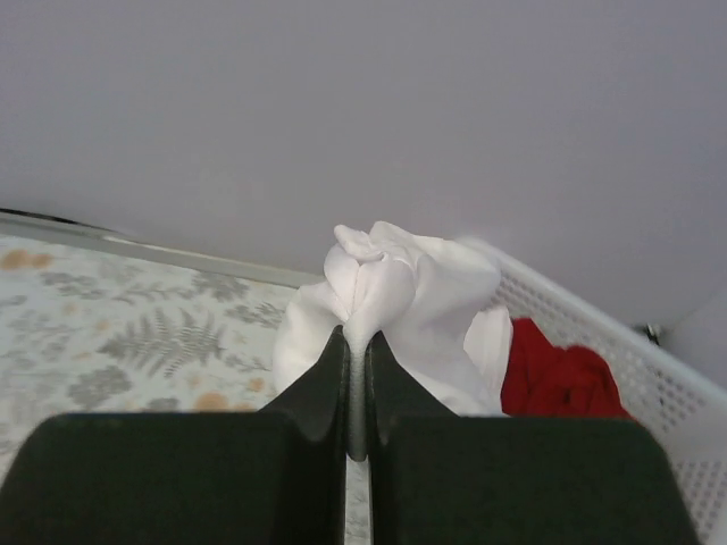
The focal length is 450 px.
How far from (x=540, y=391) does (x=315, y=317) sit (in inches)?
15.15

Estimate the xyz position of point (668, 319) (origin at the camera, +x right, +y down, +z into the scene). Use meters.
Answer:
(0.381, 0.053, 0.552)

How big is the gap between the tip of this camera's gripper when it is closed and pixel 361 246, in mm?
33

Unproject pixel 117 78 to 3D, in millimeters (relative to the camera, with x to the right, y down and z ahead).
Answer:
(-249, -201, 446)

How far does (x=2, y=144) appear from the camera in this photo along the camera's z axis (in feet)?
1.87

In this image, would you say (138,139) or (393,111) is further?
(138,139)

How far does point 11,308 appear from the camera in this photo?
1.923ft

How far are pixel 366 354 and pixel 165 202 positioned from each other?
0.56 meters

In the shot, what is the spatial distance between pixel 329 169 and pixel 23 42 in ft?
1.06

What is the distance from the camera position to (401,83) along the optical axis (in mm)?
385

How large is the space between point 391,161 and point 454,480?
444mm

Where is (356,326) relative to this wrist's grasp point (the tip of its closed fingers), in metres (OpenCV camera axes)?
(-0.001, -0.005, -0.017)

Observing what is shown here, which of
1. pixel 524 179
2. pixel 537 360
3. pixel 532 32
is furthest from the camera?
pixel 537 360

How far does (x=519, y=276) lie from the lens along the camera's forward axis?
493mm

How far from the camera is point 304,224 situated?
22.17 inches

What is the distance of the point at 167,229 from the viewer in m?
0.64

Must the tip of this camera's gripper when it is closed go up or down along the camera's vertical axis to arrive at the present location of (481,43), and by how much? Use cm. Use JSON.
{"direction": "up", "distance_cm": 20.1}

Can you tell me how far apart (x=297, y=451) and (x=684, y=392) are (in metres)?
0.52

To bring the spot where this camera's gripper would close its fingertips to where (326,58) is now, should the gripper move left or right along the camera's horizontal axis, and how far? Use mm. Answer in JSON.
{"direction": "left", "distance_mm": 31}

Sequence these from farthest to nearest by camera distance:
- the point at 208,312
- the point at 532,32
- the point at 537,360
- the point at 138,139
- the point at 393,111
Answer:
the point at 208,312, the point at 138,139, the point at 537,360, the point at 393,111, the point at 532,32

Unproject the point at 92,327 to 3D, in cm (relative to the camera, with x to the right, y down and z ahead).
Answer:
(-35.0, 6.5, 57.0)

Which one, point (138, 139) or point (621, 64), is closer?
point (621, 64)

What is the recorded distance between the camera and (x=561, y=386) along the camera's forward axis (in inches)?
18.14

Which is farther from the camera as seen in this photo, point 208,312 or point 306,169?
point 208,312

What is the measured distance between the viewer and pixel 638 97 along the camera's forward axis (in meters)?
0.35

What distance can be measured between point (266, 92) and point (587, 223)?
34.8 centimetres

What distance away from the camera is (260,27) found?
1.225 feet
